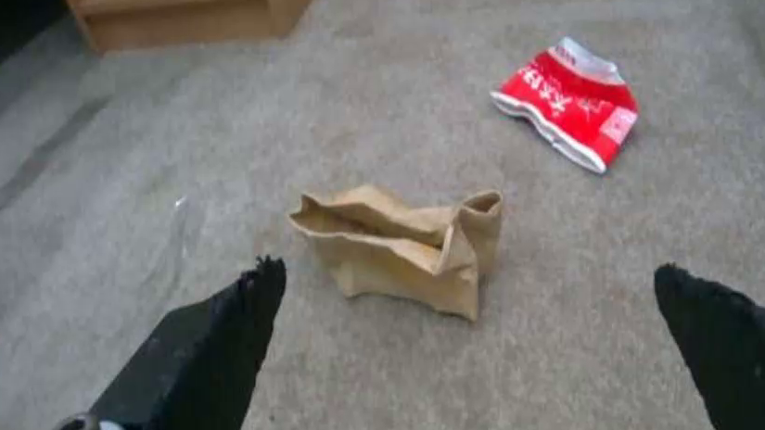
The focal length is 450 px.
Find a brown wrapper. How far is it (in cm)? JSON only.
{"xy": [403, 249], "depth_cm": 35.2}
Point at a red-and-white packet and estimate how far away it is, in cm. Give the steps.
Position in the image: (567, 105)
Endpoints: (526, 65), (627, 137)
Size in the image = √((627 − 526)² + (137 − 65)²) = 124 px
Real size ≈ 14.9 cm
Distance = focal length × real size / size in the image = 450 × 14.9 / 124 = 54.1 cm
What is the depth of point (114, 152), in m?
0.644
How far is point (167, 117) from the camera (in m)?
0.681
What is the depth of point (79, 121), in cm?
71.4
